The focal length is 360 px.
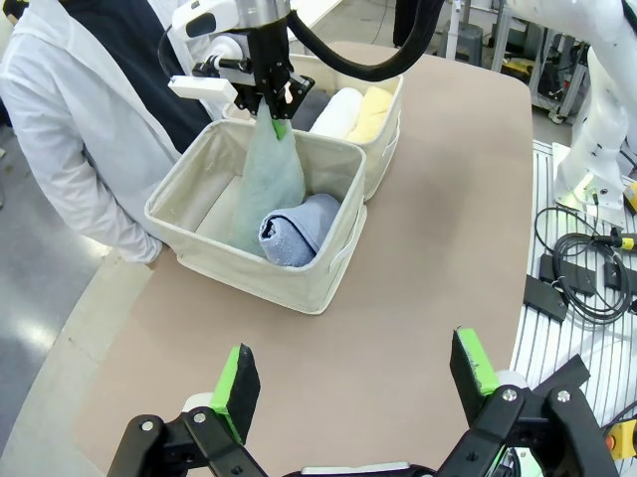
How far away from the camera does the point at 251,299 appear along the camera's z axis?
548 millimetres

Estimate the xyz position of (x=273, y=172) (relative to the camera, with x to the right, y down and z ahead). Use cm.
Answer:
(-5.9, -9.6, 48.5)

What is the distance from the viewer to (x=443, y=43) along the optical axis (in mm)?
2133

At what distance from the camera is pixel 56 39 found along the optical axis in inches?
14.90

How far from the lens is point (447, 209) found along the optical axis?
1.991 ft

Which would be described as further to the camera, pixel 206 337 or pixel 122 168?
pixel 122 168

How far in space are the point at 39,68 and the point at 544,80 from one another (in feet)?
8.61

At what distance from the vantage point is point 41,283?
1.63m

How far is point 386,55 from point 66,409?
1890 millimetres

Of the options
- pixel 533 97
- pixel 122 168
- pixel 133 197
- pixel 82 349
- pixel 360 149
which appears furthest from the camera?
pixel 533 97

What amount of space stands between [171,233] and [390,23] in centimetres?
319.0

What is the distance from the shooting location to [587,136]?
64.7cm

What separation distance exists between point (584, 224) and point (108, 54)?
1075mm

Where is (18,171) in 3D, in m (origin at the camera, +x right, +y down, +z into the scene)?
(-2.555, -0.609, 2.289)

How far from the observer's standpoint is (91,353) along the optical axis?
1.38m

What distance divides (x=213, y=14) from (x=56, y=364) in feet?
5.81

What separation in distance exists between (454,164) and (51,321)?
6.364 feet

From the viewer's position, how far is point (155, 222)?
1.564 ft

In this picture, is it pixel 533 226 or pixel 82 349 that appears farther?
pixel 82 349

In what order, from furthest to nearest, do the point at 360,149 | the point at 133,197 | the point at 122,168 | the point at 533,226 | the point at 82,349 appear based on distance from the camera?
the point at 82,349, the point at 533,226, the point at 133,197, the point at 122,168, the point at 360,149

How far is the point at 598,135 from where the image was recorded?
613 mm

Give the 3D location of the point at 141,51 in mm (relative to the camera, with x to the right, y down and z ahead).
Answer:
(-318, -348, 538)

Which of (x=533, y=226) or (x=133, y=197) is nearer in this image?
(x=133, y=197)
